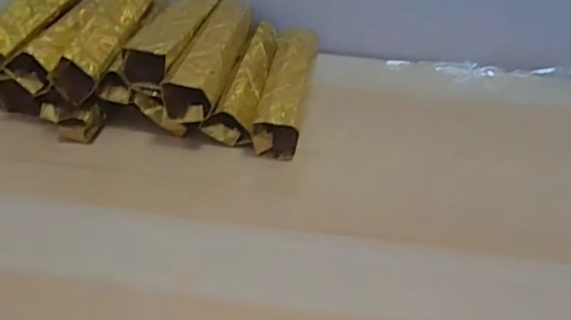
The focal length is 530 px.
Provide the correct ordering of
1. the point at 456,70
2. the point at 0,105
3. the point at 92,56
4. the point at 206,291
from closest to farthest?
the point at 206,291 → the point at 92,56 → the point at 0,105 → the point at 456,70

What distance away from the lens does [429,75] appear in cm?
43.8

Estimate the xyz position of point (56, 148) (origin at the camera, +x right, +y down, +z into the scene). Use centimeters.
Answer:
(-15.1, -0.8, 35.2)

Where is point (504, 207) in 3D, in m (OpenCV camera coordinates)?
(0.143, 0.031, 0.348)

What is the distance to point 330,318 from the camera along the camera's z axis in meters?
0.282

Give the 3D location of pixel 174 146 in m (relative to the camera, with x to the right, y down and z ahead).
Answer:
(-0.074, -0.009, 0.355)

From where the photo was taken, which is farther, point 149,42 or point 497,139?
point 497,139

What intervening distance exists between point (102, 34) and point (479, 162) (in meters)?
0.270

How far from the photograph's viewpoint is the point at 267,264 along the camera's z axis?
28.9 centimetres

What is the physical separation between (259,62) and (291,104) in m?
0.067

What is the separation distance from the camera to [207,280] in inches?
11.10

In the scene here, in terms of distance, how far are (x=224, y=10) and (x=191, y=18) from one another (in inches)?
1.21

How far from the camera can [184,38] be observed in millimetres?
357

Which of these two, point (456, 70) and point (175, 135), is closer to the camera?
point (175, 135)

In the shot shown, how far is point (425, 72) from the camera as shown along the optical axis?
441mm

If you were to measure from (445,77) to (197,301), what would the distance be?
0.908ft

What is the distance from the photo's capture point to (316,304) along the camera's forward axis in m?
0.284

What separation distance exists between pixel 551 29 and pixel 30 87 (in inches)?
33.34

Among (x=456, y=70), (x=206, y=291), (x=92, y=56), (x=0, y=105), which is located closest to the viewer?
(x=206, y=291)

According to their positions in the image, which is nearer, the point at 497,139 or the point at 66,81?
the point at 66,81

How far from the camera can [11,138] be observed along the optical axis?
0.354 metres

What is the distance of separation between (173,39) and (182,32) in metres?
0.019

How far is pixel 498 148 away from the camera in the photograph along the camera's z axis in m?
0.381
